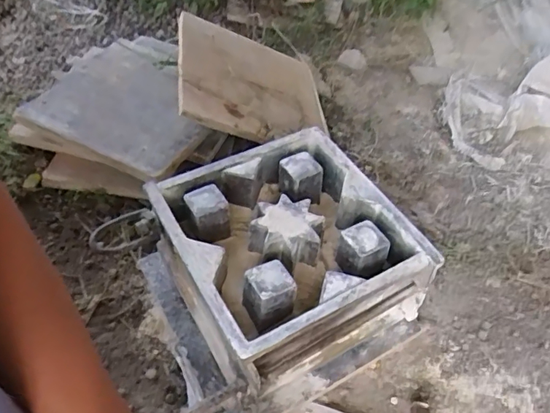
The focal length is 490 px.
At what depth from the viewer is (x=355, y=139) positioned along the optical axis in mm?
831

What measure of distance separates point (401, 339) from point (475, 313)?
0.11 m

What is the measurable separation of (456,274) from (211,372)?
33.9 cm

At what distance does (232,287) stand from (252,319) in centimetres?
4.0

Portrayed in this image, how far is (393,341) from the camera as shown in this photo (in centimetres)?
56.3

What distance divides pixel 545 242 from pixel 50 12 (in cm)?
95.8

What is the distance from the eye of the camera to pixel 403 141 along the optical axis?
0.83 metres

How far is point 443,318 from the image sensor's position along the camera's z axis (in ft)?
1.98

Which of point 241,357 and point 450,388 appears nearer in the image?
point 241,357

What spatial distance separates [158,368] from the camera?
556 millimetres

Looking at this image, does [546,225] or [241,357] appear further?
[546,225]

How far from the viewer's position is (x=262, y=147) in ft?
1.90

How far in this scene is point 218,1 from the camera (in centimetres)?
101.5

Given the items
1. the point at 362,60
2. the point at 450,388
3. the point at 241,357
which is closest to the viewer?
the point at 241,357

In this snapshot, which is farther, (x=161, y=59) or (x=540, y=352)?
(x=161, y=59)

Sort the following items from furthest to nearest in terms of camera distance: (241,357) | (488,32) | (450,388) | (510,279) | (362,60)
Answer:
(488,32)
(362,60)
(510,279)
(450,388)
(241,357)

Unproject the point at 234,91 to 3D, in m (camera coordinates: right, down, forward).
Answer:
(-0.059, -0.166, 0.716)

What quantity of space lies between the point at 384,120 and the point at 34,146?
55.1 centimetres

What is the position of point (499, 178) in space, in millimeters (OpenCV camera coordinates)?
(348, -44, 767)

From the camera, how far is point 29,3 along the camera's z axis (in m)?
0.96

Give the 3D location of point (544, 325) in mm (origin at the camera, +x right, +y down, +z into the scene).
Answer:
(327, 145, 601)

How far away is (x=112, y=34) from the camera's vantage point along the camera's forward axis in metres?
0.93

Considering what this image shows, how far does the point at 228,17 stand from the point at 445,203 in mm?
579
